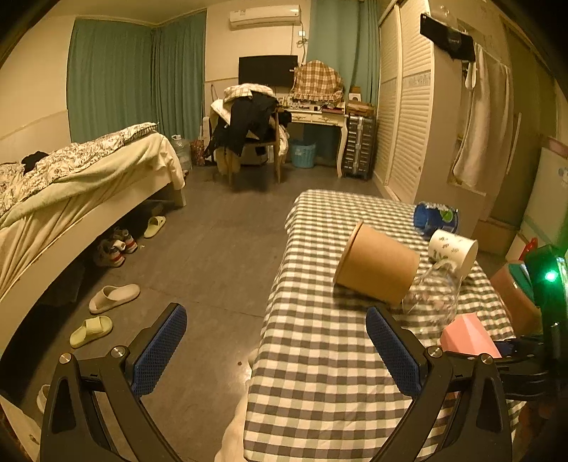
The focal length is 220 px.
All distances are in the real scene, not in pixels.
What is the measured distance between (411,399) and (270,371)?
14.4 cm

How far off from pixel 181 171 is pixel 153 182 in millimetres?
267

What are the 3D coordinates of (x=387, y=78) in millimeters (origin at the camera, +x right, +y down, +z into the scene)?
(1154, -1707, 1554)

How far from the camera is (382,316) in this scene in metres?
0.092

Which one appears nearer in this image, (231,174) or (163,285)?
(163,285)

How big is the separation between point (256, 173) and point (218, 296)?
1.663 meters

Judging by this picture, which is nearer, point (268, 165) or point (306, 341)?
point (306, 341)

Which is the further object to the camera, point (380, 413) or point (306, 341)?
point (306, 341)

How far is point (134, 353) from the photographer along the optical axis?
0.062 m

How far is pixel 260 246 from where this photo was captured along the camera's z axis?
121.3 centimetres

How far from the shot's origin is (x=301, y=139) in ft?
8.084

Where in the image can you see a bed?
[71,192]

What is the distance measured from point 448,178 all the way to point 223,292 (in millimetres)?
1429

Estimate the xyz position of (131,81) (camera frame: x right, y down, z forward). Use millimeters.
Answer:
(-2030, -2269, 1913)

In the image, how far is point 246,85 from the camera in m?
1.340

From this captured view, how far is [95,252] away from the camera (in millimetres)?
973

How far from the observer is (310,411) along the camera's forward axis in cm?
14.5

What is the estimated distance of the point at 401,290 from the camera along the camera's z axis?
208 millimetres
